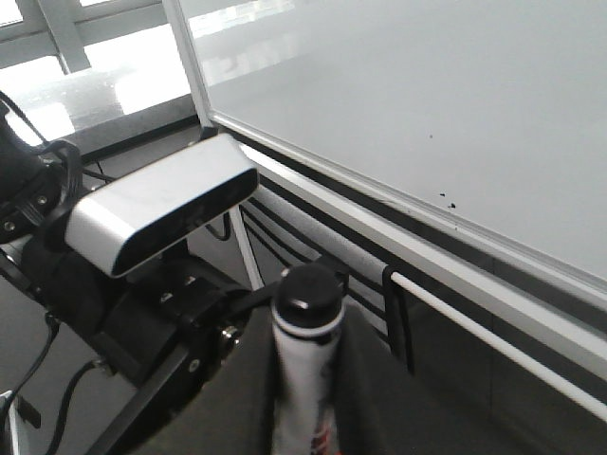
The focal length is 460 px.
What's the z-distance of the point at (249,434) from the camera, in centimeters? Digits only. 6.5
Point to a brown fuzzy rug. Not in view.
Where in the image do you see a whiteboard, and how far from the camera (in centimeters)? (427,85), 32.6cm
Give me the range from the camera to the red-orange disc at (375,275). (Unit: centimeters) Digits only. Red-orange disc not visible.
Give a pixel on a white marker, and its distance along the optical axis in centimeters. (305,380), 9.2cm
